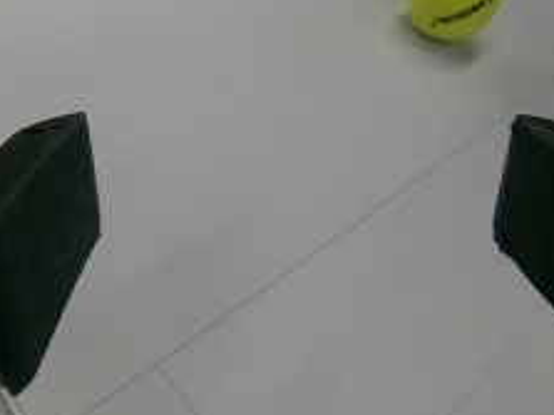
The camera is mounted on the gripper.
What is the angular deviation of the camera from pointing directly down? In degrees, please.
40°
